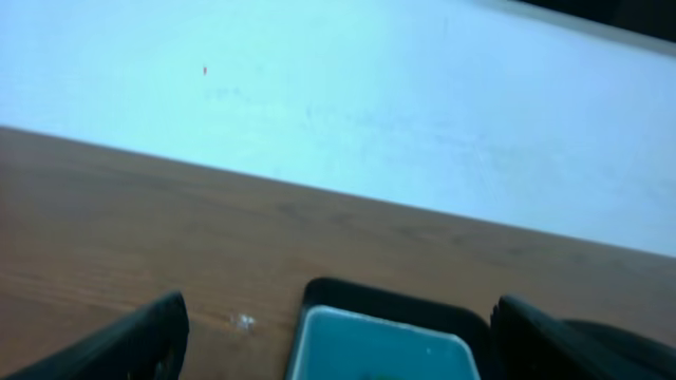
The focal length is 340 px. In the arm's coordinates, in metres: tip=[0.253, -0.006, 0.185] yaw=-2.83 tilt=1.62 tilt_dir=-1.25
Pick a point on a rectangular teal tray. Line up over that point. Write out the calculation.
Rectangular teal tray: pixel (380, 333)
Going straight down, the gripper lands: below the image
Gap right in the image ~ 0.084 m
Gap up in the image ~ 0.180 m
Image right, in the arm's axes = (cos(yaw), sin(yaw)) = (cos(-2.83), sin(-2.83)) = (-0.952, -0.307)
Image up, in the arm's axes = (-sin(yaw), cos(yaw)) = (0.307, -0.952)
Move = gap right * image right + gap up * image up = 0.084 * (-0.952, -0.307) + 0.180 * (0.307, -0.952) = (-0.025, -0.197) m
New position = tip + move = (0.253, -0.006) + (-0.025, -0.197) = (0.228, -0.203) m
Distance to move = sqrt((-0.025)**2 + (-0.197)**2) = 0.199 m
Lined up before moving (within 0.02 m)? 0.199 >= 0.02, so no
